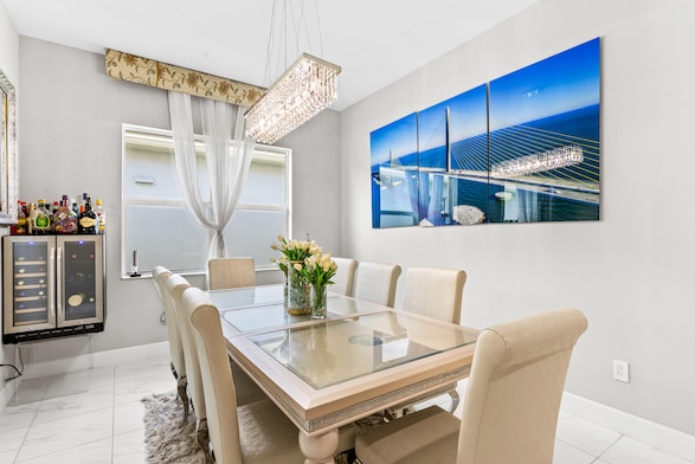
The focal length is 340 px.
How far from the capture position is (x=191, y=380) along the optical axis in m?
1.61

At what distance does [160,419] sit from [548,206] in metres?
2.89

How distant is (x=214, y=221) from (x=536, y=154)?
3.03 meters

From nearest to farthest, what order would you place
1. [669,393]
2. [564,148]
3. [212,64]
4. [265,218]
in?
1. [669,393]
2. [564,148]
3. [212,64]
4. [265,218]

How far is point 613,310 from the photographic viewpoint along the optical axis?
2.05 metres

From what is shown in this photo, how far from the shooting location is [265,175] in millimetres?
4173

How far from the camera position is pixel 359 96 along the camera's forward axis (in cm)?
414

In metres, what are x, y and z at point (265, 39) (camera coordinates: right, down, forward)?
(-0.69, -1.62, 2.93)

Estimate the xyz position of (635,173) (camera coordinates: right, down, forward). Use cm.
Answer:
(165, -33, 197)

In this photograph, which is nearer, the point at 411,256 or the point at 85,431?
the point at 85,431

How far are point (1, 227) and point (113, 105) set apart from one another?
1.42 m

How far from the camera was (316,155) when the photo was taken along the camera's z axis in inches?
175

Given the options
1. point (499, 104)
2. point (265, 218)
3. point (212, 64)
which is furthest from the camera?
point (265, 218)

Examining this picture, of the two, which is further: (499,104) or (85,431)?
(499,104)

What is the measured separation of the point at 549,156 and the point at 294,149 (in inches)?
112

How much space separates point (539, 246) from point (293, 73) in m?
1.99

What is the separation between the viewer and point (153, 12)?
101 inches

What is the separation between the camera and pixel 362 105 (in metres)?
4.22

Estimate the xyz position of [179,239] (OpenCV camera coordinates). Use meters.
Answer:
(-1.77, 0.08, 3.63)

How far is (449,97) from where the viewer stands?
3094 mm

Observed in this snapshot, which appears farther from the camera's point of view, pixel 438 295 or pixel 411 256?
pixel 411 256

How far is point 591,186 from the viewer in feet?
6.99

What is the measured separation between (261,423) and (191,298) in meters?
0.59
